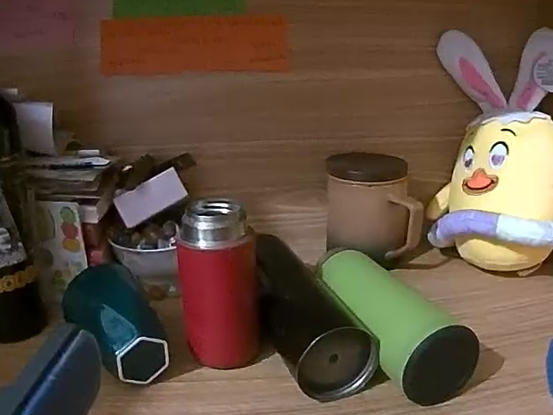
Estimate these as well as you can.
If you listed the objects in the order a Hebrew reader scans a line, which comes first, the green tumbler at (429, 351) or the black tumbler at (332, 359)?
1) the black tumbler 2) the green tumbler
2
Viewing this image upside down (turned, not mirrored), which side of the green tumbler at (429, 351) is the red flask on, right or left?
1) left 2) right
2
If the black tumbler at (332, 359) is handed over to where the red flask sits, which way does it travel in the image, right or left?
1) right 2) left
2
